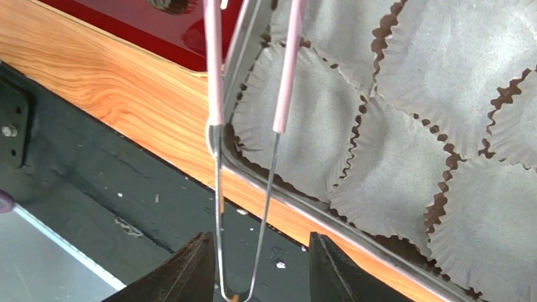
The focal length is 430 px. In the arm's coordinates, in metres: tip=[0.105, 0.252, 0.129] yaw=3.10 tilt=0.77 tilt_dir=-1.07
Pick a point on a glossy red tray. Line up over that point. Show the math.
Glossy red tray: pixel (113, 8)
Spot straight below the gripper: (334, 192)
Error right in the image: about -0.169 m
Error up in the image: about 0.106 m
Image right, in the arm's axes = (cos(yaw), sin(yaw)) = (cos(3.10), sin(3.10)) = (-0.999, 0.042)
Image up, in the arm's axes = (-sin(yaw), cos(yaw)) = (-0.042, -0.999)
Move = error right * image right + error up * image up = -0.169 * (-0.999, 0.042) + 0.106 * (-0.042, -0.999) = (0.164, -0.113) m
New position = tip + move = (0.105, 0.252) + (0.164, -0.113) = (0.269, 0.139) m
Length of the move = sqrt(0.164^2 + (-0.113)^2) = 0.199 m
Lined up already (within 0.02 m)? 0.199 >= 0.02, so no
